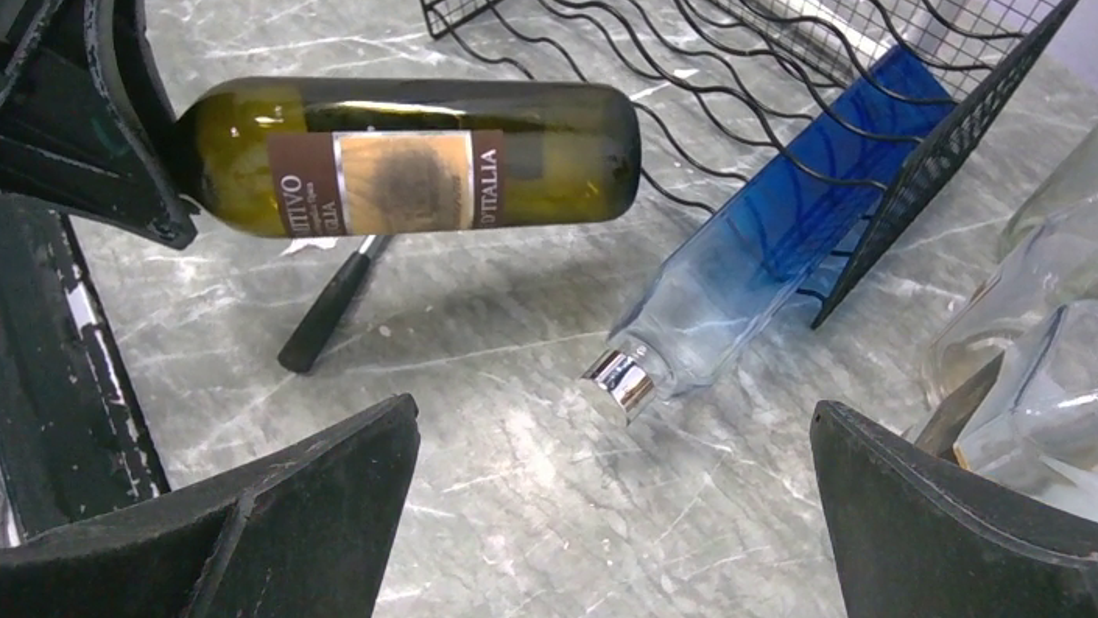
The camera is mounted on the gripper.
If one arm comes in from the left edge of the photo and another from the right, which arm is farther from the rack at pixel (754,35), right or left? left
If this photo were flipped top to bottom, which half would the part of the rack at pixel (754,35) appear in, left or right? right
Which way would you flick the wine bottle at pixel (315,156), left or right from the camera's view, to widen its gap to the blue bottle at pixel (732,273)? left
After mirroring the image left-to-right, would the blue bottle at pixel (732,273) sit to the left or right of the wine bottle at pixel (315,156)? left
